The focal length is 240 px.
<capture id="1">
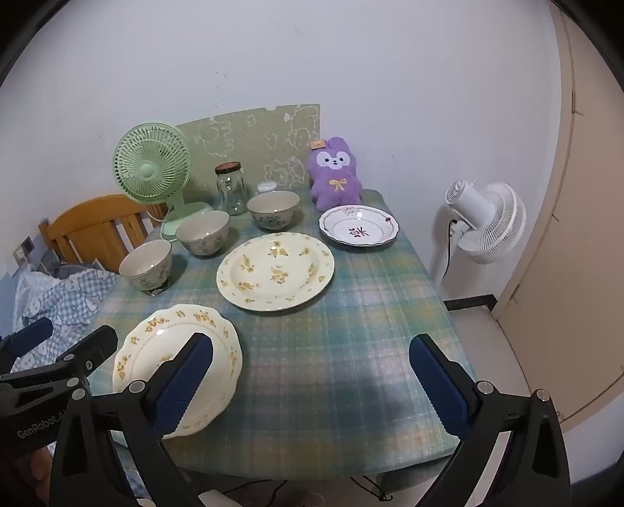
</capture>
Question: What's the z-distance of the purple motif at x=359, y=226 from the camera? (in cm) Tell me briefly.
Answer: 55.3 cm, roughly.

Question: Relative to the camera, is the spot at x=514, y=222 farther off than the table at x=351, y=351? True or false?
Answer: True

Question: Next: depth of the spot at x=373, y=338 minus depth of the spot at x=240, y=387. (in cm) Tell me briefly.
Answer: Estimated 5.0 cm.

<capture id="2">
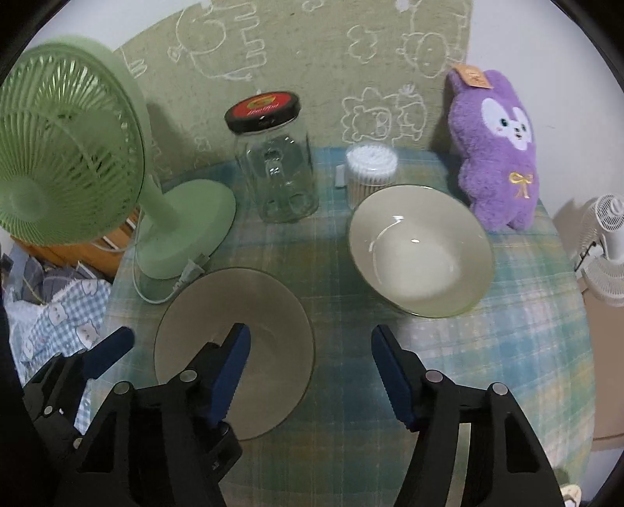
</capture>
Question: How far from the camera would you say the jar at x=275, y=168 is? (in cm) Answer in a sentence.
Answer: The depth is 20.0 cm.

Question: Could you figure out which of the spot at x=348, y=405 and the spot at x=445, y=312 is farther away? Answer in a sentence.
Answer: The spot at x=348, y=405 lies farther out.

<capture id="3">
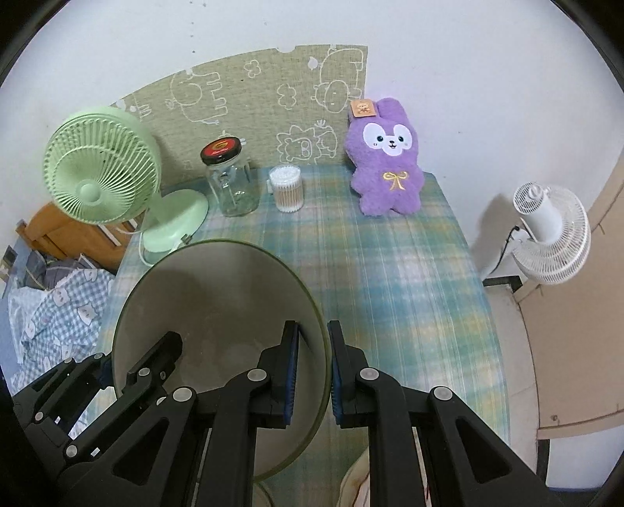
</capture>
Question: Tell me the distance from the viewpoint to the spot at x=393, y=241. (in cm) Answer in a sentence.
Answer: The spot at x=393, y=241 sits about 39.0 cm away.

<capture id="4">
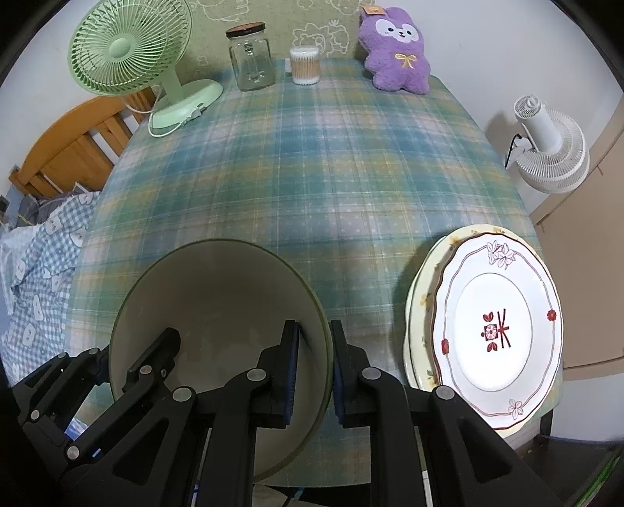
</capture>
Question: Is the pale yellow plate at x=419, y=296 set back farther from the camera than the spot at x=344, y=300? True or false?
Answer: False

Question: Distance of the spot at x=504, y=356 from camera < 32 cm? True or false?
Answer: True

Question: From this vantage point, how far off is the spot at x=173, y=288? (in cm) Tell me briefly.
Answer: Close to 13.3 cm.

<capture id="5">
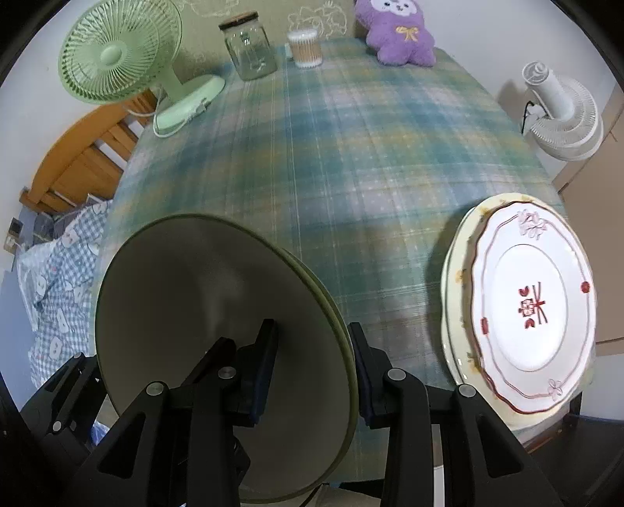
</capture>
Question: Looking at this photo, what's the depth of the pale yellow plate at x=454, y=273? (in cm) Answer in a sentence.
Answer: That's 15.1 cm.

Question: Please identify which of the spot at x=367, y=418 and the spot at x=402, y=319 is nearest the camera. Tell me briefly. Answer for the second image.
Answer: Closer: the spot at x=367, y=418

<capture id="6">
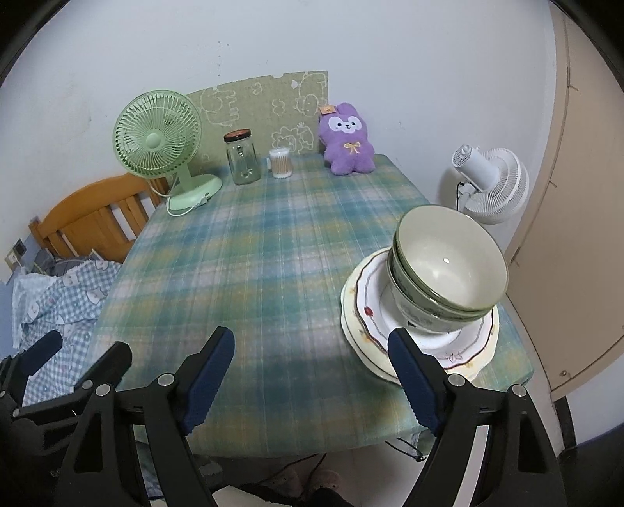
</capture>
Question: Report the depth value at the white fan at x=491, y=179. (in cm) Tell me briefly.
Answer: Approximately 56.9 cm.

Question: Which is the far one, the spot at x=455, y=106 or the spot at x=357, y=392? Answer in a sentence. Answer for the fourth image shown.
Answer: I think the spot at x=455, y=106.

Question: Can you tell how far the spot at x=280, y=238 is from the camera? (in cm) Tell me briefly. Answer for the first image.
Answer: Looks like 48.5 cm.

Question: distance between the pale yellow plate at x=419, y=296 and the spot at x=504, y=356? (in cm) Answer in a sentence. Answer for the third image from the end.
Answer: That's roughly 11.7 cm.

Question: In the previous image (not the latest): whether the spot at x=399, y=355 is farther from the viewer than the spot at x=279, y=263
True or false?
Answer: True

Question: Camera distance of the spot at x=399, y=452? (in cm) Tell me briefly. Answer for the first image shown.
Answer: 19.9 cm from the camera.

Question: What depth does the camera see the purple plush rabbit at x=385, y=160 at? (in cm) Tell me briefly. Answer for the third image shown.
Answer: 35.9 cm or so.

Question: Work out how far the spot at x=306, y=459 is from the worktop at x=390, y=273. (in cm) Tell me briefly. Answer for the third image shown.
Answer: Close to 29.3 cm.

